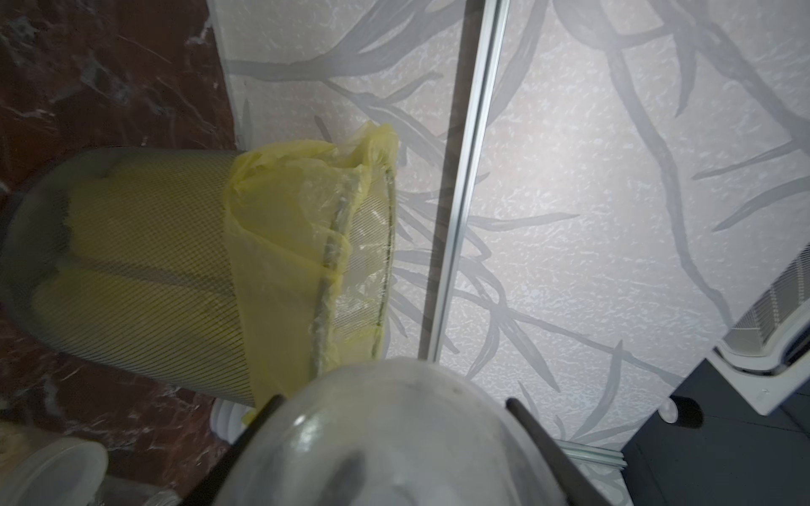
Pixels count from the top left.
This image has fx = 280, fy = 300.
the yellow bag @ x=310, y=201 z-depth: 17 cm
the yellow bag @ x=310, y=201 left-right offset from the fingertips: left 6 cm
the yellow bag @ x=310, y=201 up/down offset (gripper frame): up 4 cm
